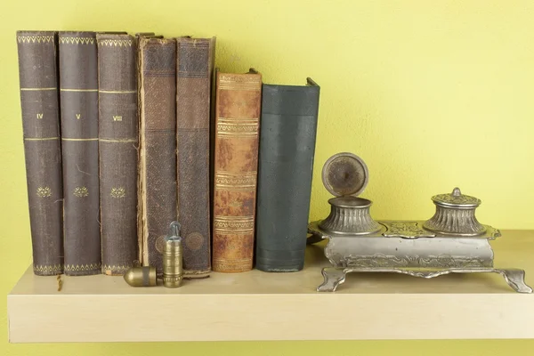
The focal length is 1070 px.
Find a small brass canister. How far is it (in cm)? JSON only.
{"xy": [173, 258], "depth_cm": 102.8}
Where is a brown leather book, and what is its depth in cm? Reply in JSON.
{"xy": [42, 147], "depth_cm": 104.4}
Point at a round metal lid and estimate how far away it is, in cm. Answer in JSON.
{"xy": [344, 174], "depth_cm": 112.0}
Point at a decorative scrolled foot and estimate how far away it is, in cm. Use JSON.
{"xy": [515, 279], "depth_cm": 103.7}
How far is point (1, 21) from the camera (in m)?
1.14
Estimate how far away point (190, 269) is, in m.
1.06
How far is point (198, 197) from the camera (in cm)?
105.5
